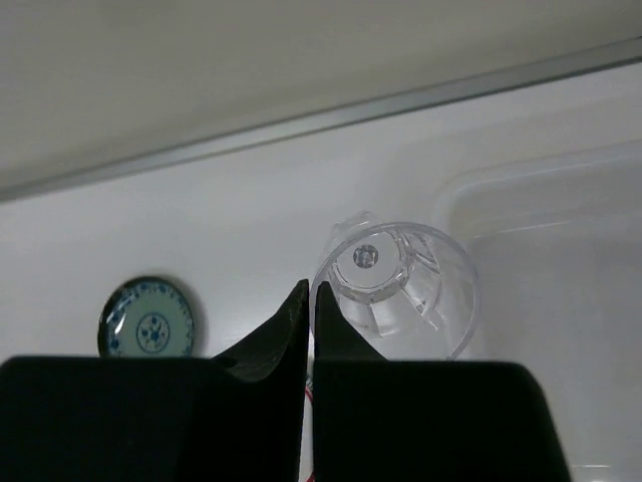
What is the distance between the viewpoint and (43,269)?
586 mm

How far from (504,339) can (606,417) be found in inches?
4.41

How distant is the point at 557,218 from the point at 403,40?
240 millimetres

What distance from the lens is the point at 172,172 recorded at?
1.796 feet

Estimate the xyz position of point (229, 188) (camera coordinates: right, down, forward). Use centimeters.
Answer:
(-13.3, -6.6, 51.9)

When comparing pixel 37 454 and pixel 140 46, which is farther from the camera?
pixel 140 46

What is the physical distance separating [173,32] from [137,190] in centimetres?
28.3

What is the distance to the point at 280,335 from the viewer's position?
0.092 metres

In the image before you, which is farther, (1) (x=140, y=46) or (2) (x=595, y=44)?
(2) (x=595, y=44)

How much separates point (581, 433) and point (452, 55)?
0.401 m

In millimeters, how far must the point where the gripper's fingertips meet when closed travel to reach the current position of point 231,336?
374

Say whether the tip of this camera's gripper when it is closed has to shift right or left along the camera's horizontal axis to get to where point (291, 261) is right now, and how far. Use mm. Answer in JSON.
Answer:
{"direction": "left", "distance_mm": 41}

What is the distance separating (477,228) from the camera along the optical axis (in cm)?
42.7

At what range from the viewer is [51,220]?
0.595 m

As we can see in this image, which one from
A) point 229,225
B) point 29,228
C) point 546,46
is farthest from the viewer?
point 29,228

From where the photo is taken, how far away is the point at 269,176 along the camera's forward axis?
506 mm

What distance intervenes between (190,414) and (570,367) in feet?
1.473

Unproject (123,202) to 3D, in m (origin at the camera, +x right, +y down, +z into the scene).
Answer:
(-0.297, -0.051, 0.563)

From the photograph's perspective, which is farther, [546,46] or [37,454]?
[546,46]

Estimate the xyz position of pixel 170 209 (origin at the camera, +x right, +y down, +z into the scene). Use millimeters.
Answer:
(-220, -39, 540)

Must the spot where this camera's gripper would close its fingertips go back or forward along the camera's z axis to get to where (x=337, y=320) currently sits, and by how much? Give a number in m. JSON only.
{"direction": "back", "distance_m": 0.047}

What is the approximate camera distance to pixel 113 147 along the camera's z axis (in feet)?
1.763

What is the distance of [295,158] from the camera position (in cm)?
49.9

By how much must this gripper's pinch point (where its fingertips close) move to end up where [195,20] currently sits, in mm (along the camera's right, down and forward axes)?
(-107, -201, 178)

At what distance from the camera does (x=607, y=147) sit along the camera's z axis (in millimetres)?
294

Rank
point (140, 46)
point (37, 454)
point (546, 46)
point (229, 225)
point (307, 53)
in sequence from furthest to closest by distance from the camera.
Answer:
point (229, 225)
point (546, 46)
point (307, 53)
point (140, 46)
point (37, 454)

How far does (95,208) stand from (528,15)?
0.595m
